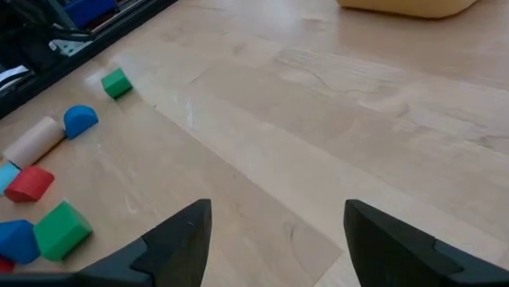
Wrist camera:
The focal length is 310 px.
How much jaw opening does the red block at column 26, row 189 require?
Answer:
In reality, the red block at column 26, row 189 is 2.9 cm wide.
How far does the camera sit from the red block at column 26, row 189?
Answer:
The distance from the camera to the red block at column 26, row 189 comes out to 28.8 cm.
